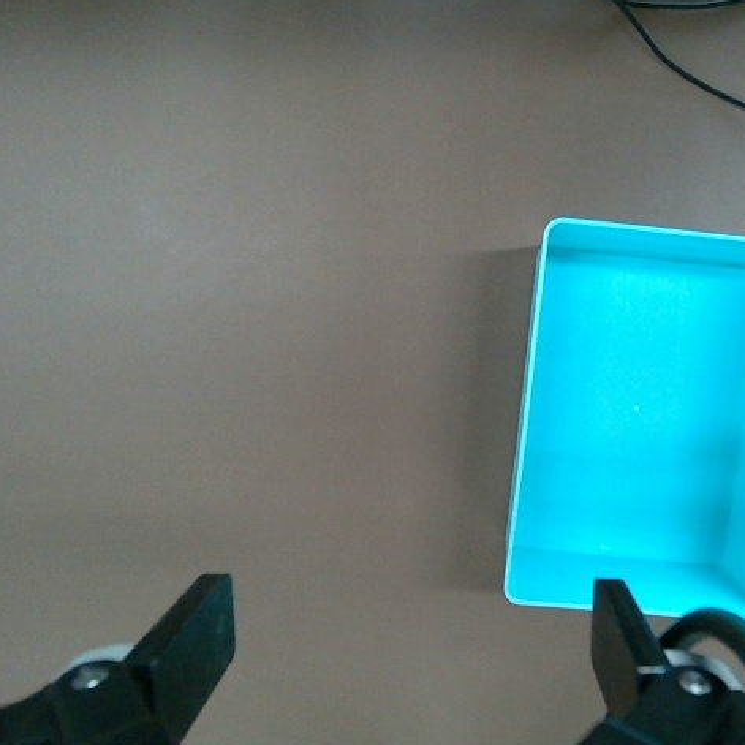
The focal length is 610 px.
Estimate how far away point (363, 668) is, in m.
0.622
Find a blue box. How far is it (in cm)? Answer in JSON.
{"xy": [680, 342], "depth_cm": 58.9}
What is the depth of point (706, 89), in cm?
56.7
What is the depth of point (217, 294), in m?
0.585
